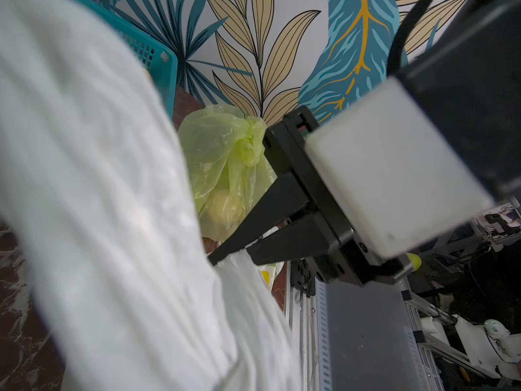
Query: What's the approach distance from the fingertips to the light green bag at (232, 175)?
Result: 30.3 centimeters.
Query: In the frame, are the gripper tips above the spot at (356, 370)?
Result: Yes.
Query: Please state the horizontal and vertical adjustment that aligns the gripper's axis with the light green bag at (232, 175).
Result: Left 0.4 centimeters, down 6.1 centimeters.
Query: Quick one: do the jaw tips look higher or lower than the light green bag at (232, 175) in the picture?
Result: Lower.
